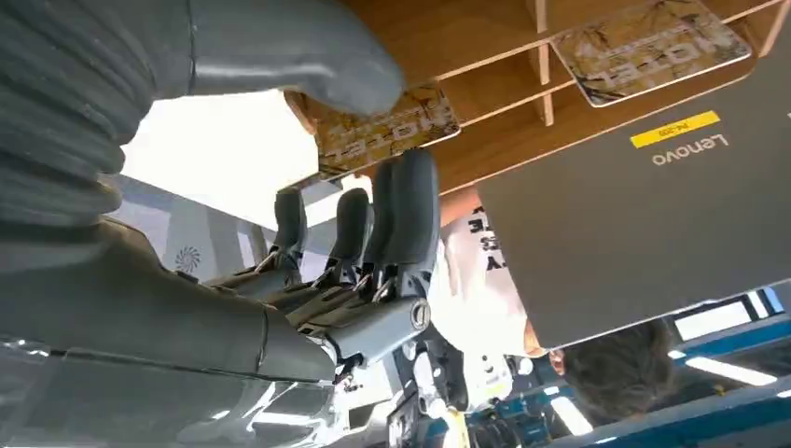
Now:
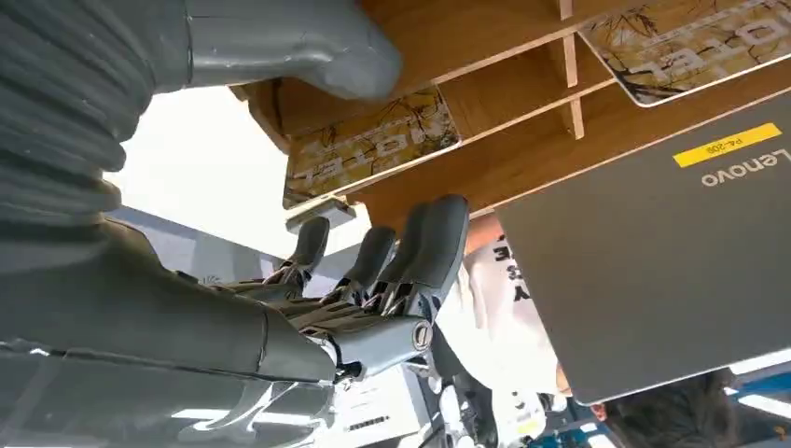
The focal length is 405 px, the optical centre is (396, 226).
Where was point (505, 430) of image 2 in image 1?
[474, 393]
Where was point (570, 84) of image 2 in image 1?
[543, 82]
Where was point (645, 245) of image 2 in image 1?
[603, 216]
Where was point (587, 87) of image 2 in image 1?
[556, 85]
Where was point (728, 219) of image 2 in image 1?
[673, 194]
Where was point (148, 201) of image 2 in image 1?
[149, 172]
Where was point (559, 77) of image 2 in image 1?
[535, 75]
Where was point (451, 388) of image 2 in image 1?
[425, 355]
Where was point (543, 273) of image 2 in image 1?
[518, 241]
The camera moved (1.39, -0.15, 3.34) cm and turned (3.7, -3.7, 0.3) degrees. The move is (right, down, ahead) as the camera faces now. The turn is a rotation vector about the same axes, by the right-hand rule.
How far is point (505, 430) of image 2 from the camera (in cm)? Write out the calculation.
In image 1: (474, 393)
Lens distortion: small
With the camera's turn undone = (474, 393) rotated by (-3.7, 3.7, -0.3) degrees = (505, 427)
Disparity in y = 427 - 430 = -3 px, too small to triangulate
Depth by eye ~ 195.4 cm
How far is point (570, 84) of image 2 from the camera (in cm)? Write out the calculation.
In image 1: (543, 82)
Lens distortion: small
With the camera's turn undone = (543, 82) rotated by (-3.7, 3.7, -0.3) degrees = (569, 107)
Disparity in y = 107 - 84 = 23 px
Pixels from centre = 107 - 226 = -119 px
Depth = (focal length * move down - pixels from centre * move ahead) / disparity = (405 * (-0.15) - (-119) * 3.34) / 23 = (-60.75 - (-397.46)) / 23 = 336.71 / 23 = 14.6 cm
